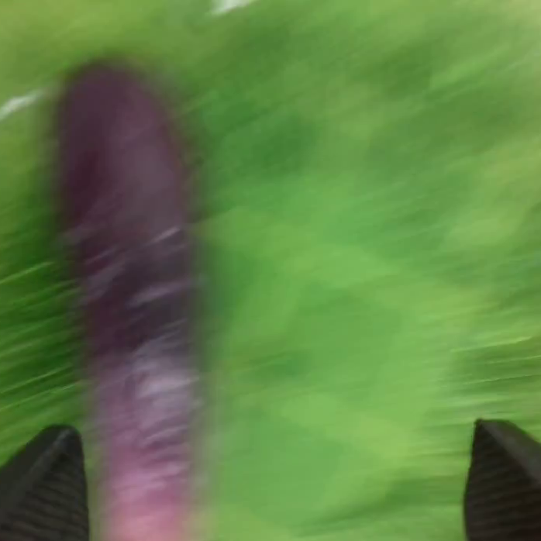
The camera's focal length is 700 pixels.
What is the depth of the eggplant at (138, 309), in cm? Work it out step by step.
Actual size ≈ 2.8 cm
Endpoints: (80, 313), (196, 306)
Size in the image = √((196 − 80)² + (313 − 306)²) = 116 px
Depth = focal length × actual size ÷ size in the image = 700 × 2.8 ÷ 116 = 16.9 cm
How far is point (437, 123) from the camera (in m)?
0.186
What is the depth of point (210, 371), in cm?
20.8
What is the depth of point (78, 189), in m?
0.170
